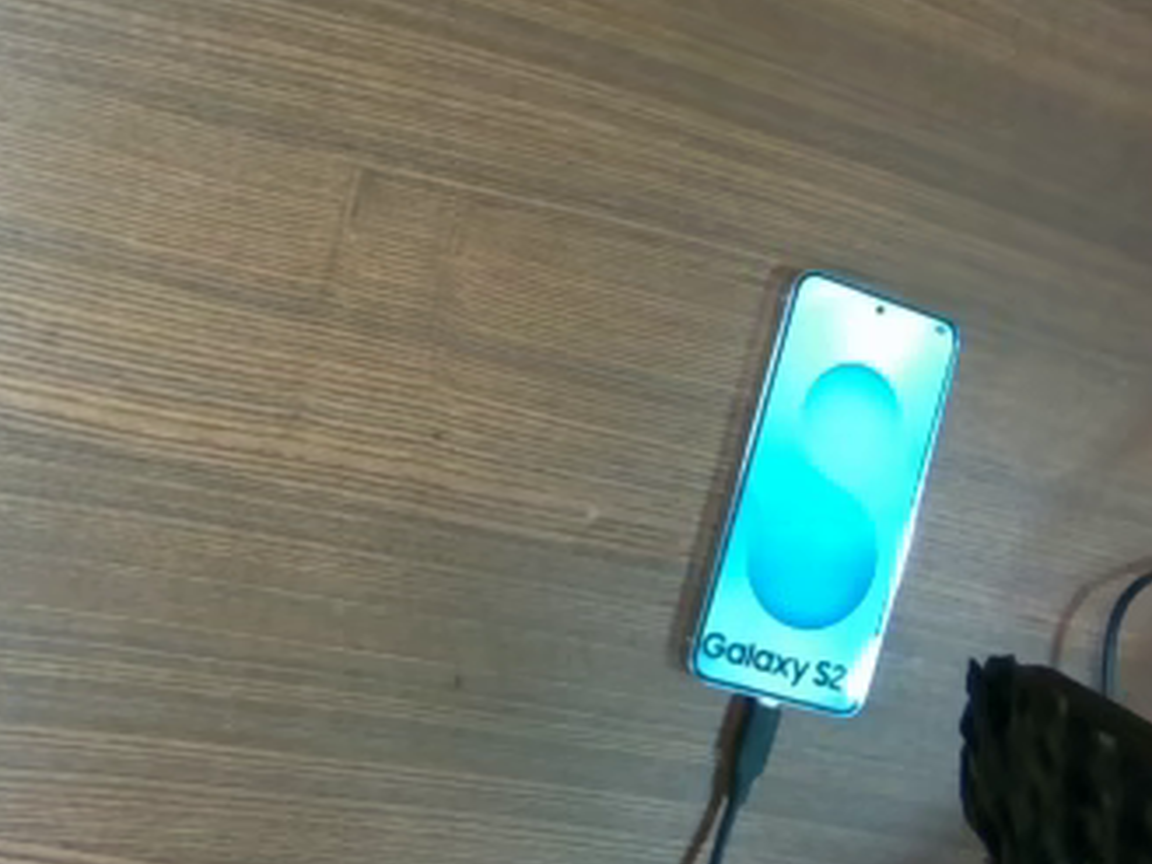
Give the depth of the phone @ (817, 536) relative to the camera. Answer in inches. around 15.5 inches
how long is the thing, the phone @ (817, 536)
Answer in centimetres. around 14.4 centimetres
